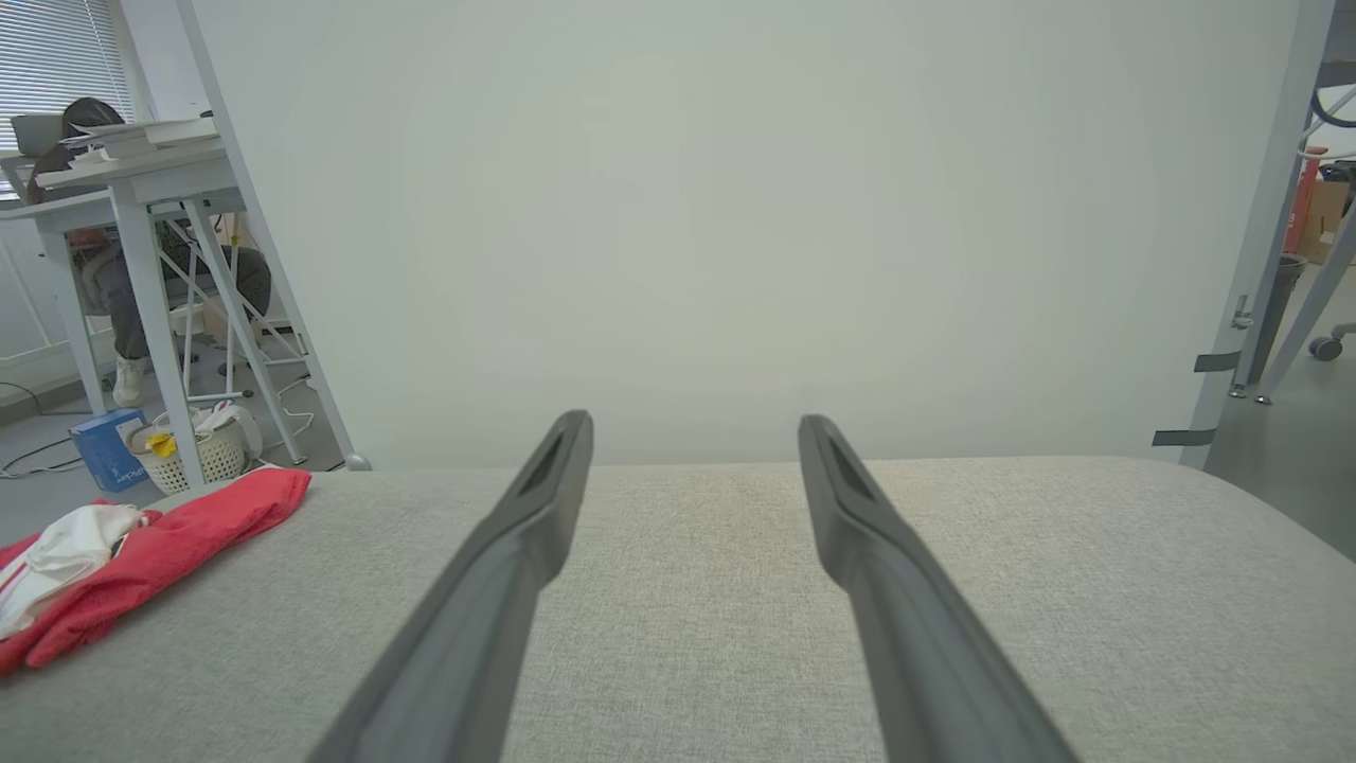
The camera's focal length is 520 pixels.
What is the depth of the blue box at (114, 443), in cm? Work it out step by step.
Actual span ~ 18.2 cm
Opposite edges: (103, 416), (131, 485)
Span in pixels = sqrt((131 - 103)**2 + (485 - 416)**2) = 74 px
Distance from the camera = focal length * actual span / span in pixels = 520 * 18.2 / 74 = 127.9 cm
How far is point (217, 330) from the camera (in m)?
1.945
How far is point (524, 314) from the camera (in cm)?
64.2
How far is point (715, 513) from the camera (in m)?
0.391
